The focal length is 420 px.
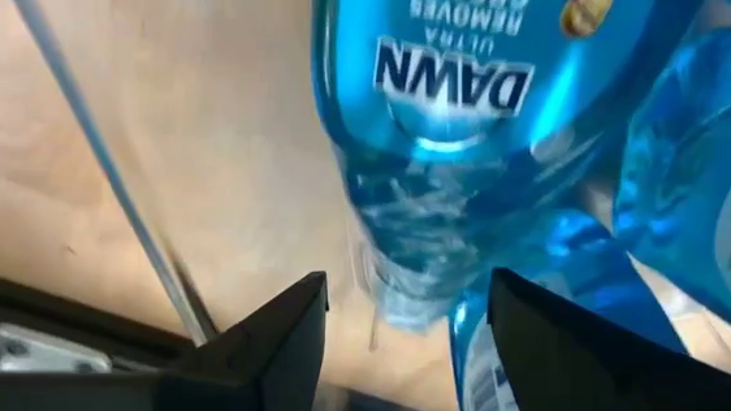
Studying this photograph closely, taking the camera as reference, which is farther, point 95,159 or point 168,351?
point 168,351

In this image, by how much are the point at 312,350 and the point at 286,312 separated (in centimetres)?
1.4

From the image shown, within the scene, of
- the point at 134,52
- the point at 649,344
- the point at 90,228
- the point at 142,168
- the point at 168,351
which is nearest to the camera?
the point at 649,344

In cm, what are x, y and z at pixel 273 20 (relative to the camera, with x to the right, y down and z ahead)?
(-2.4, -4.8, 11.0)

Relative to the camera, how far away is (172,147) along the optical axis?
0.480 feet

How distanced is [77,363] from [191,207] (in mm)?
105

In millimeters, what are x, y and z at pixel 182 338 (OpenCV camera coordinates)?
(-93, 68, 212)

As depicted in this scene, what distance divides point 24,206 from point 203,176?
9.7 cm

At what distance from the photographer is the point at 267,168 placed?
14.5cm

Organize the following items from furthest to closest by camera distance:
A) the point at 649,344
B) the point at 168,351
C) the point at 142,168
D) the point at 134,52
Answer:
the point at 168,351
the point at 142,168
the point at 134,52
the point at 649,344

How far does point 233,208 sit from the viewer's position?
6.33 inches

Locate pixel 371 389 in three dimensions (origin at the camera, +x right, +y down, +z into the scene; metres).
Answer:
(0.003, 0.105, 0.238)

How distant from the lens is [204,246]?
0.592ft

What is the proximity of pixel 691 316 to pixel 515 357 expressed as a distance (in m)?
0.111

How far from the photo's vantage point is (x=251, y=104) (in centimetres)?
12.9

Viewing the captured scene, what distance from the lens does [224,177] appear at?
151mm

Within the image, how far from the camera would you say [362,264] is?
0.554ft

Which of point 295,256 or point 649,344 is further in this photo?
point 295,256

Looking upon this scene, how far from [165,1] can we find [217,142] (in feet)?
0.144

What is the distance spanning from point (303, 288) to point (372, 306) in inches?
3.82

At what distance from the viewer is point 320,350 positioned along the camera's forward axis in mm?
96

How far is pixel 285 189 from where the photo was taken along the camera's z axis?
150mm

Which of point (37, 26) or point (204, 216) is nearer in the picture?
point (37, 26)
